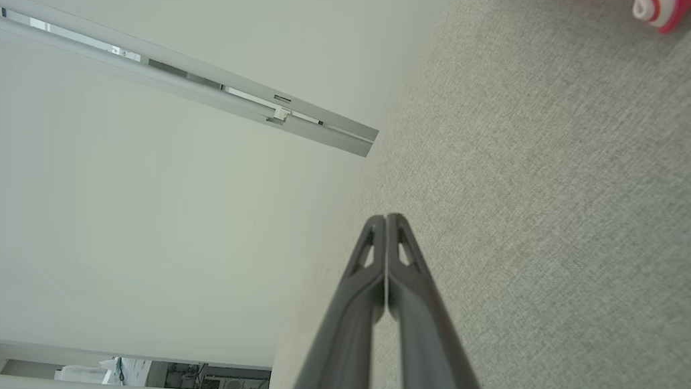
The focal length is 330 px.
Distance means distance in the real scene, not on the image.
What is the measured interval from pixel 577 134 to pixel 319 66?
0.60 metres

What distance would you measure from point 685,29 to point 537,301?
13.1 centimetres

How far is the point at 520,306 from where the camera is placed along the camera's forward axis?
15.7 cm

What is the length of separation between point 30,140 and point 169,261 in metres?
0.42

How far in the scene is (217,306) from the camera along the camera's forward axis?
42.63 inches

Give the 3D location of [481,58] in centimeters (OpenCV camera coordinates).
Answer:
(10.4, -10.4, 24.4)

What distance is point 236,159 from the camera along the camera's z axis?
792 millimetres

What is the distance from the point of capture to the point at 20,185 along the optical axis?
2.605ft

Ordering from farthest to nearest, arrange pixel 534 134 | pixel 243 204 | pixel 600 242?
pixel 243 204, pixel 534 134, pixel 600 242

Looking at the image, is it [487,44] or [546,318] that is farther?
[487,44]

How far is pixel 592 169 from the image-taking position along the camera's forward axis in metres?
0.14

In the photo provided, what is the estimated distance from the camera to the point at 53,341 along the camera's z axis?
1.12 m

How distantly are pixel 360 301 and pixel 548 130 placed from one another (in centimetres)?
15.3

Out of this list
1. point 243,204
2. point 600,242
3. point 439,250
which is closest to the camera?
point 600,242

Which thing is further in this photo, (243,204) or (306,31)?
(243,204)

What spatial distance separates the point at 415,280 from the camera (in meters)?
0.07

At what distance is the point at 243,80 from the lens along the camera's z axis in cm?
69.3

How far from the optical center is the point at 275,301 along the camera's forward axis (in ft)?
3.58

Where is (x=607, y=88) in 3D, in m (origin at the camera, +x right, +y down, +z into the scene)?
(0.122, -0.050, 0.143)

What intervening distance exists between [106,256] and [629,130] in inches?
44.45

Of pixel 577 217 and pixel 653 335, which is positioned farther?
pixel 577 217

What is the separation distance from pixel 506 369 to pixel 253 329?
1.15m

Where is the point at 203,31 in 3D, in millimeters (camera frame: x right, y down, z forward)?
(-265, -306, 638)
